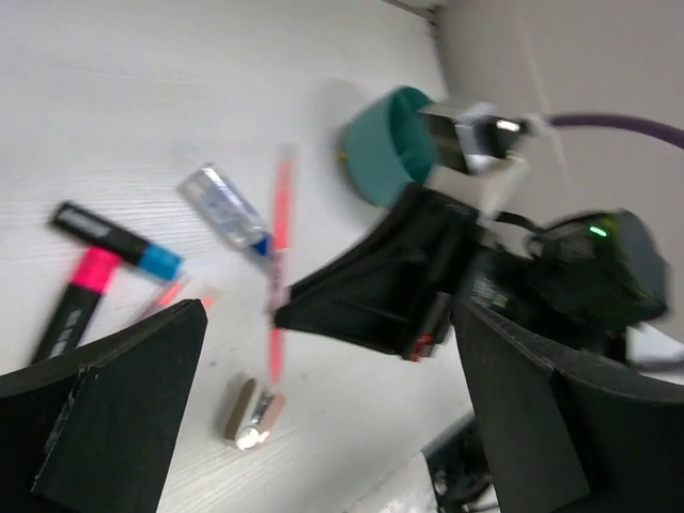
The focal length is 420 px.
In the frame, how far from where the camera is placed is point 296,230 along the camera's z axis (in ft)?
1.629

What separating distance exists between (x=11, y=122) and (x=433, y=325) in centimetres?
35.7

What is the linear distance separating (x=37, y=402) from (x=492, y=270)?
24.3 centimetres

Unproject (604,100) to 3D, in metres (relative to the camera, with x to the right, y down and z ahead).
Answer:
(0.418, -0.260, 0.667)

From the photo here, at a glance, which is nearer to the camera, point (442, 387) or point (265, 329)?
point (265, 329)

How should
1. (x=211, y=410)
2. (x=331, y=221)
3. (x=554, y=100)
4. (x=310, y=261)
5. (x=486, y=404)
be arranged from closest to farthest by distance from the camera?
(x=486, y=404), (x=211, y=410), (x=310, y=261), (x=331, y=221), (x=554, y=100)

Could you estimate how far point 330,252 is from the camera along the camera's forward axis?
526 millimetres

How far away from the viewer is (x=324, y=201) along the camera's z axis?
1.753ft

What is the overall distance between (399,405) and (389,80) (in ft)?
1.646

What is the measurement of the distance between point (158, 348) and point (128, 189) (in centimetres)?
31.4

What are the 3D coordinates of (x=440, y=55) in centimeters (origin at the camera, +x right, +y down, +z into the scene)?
(18.7, -40.4, 80.9)

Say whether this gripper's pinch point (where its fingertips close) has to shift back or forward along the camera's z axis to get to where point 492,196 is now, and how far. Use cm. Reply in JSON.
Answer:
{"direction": "forward", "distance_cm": 9.8}

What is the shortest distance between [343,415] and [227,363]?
163 mm

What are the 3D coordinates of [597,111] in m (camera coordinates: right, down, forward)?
(0.413, -0.246, 0.676)

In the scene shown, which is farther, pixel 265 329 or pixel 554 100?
pixel 554 100

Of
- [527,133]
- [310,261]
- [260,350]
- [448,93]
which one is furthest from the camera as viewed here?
[448,93]

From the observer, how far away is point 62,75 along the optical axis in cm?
35.7

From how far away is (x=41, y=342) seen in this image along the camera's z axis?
12.15 inches

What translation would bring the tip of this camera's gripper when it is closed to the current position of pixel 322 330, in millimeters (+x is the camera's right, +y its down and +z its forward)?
(-8, 24, 100)

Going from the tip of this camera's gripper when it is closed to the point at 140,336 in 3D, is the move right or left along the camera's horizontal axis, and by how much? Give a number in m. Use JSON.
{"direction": "left", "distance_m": 0.046}

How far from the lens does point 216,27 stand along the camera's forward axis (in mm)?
472

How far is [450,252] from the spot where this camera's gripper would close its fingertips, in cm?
12.0

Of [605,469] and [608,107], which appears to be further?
[608,107]

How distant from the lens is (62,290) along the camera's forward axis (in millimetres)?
329

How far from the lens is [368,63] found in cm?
64.9

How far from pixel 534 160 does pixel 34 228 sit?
0.756m

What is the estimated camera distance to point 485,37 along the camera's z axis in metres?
0.787
